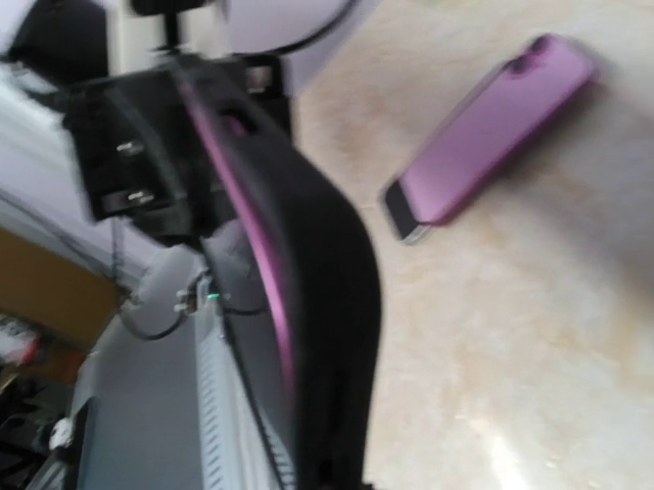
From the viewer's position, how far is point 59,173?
726 millimetres

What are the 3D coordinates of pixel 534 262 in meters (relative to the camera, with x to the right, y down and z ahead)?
(0.117, 0.010, 0.275)

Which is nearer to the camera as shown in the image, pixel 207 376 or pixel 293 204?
pixel 293 204

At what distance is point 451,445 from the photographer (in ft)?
0.856

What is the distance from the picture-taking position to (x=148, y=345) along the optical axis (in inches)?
26.72

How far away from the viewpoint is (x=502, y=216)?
30.9 centimetres

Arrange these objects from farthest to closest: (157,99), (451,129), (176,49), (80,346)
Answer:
(80,346) → (451,129) → (176,49) → (157,99)

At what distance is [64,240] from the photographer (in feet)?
2.444

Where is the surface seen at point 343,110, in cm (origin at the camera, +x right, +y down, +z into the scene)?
(2.4, -14.6, 55.5)

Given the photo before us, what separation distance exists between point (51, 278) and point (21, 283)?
9.7 centimetres

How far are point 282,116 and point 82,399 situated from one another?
77.3 cm

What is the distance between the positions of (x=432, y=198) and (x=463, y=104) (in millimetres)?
100

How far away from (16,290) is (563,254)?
5.322 ft

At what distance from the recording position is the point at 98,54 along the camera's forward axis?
0.837 ft

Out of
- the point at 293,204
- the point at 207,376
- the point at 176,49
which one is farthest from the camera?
the point at 207,376

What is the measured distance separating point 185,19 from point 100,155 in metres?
0.069

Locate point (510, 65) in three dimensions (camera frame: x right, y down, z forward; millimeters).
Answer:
(128, -122, 333)

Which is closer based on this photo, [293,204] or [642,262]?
[293,204]

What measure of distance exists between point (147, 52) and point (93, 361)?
0.785m

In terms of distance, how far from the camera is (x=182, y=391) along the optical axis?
0.534 metres

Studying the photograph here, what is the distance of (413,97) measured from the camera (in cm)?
45.5

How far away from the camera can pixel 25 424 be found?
2.943m
